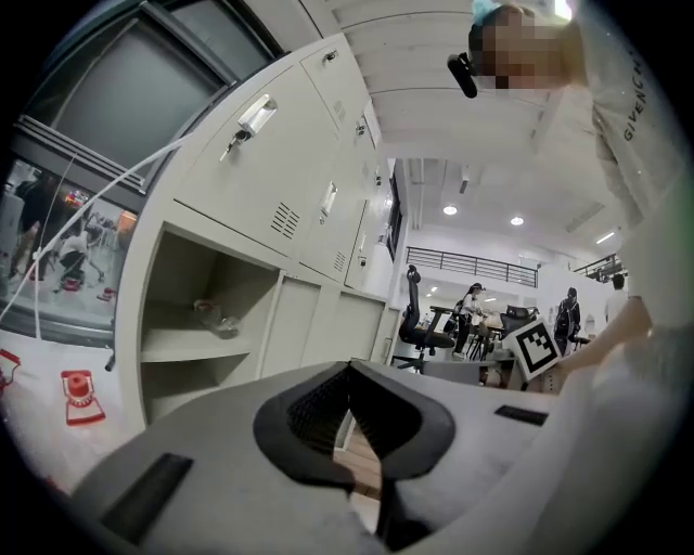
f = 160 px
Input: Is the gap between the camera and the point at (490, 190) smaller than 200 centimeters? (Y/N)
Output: N
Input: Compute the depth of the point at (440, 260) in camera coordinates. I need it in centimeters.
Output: The camera is 628 centimeters from the point at (440, 260).
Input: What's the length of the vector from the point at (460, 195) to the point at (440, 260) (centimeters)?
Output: The distance is about 268 centimeters.
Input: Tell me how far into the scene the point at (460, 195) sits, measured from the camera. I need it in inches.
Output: Close to 184 inches.
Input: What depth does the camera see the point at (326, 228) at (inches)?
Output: Depth: 19 inches.
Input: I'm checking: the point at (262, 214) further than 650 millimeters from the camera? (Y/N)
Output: N
